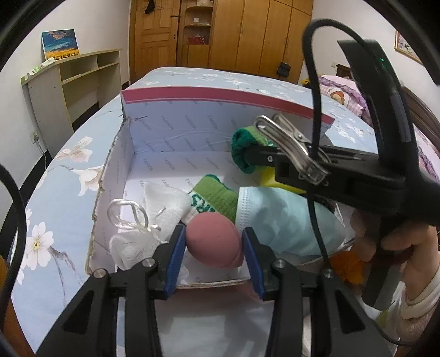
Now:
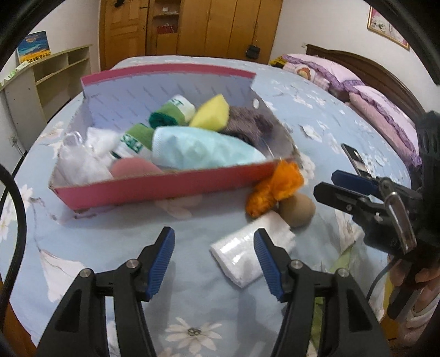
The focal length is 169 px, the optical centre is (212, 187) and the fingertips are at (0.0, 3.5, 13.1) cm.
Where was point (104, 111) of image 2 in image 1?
[152, 139]
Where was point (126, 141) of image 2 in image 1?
[198, 206]
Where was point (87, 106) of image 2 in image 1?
[127, 131]
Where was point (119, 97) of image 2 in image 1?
[173, 125]
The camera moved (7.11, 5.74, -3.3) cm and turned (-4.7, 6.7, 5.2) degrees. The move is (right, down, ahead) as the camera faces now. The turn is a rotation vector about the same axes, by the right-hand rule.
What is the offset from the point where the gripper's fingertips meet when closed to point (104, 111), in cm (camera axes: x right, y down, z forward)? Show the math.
In image 1: (152, 139)
Lens distortion: too large to triangulate
Depth by eye: about 21.1 cm
Right of the camera: about -17.5 cm
Down from the camera: about -12.4 cm
From the fingertips = (right, down, depth) - fingertips = (-17.5, -12.4, 21.1) - (0.0, 3.5, 13.1) = (-17.5, -15.9, 8.0) cm
Would closing now pinch that exact spot? no
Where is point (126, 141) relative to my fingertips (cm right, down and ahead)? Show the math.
In image 1: (198, 206)
Lens distortion: too large to triangulate
Depth by eye: about 16.7 cm
Right of the camera: about -9.7 cm
Down from the camera: about -5.3 cm
From the fingertips = (right, down, depth) - fingertips = (-9.7, -5.3, 16.7) - (0.0, 3.5, 13.1) = (-9.7, -8.8, 3.6) cm
Would closing now pinch that exact spot? no
